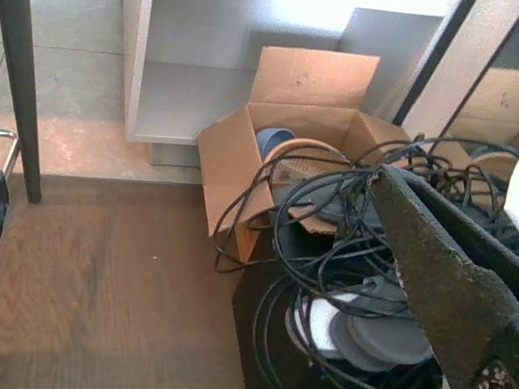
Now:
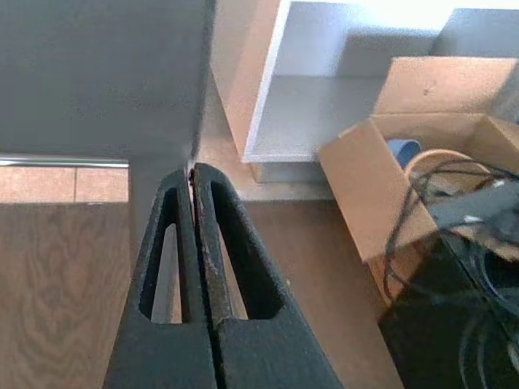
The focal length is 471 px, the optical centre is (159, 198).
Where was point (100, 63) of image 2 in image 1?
out of view
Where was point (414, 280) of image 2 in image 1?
[252, 256]
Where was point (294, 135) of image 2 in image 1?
[187, 120]
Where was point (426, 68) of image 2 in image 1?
[296, 59]
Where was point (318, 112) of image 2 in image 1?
[212, 100]
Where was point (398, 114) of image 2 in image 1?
[273, 104]
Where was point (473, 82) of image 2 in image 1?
[342, 77]
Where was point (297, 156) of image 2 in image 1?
[182, 139]
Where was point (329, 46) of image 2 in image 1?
[232, 40]
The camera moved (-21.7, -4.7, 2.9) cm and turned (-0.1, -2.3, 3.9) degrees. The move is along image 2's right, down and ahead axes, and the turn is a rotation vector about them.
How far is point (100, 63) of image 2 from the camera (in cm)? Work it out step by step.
Same point in image 1: out of view, so can't triangulate
Depth by eye ≈ 26.9 cm
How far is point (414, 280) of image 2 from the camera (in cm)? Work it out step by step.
Same point in image 1: (252, 256)
Lens distortion: small
Corrected for the turn = (252, 256) rotated by (0.1, 2.3, -3.9) degrees = (276, 249)
Parallax in x = 276 − 414 = -138 px
Pixels from centre = 276 − 159 = 117 px
Depth = (focal length × move right − pixels from centre × move ahead) ÷ parallax = (471 × (-21.7) − 117 × 2.9) ÷ (-138) = (-10220.7 − 339.3) ÷ (-138) = -10560 ÷ (-138) = 76.5 cm
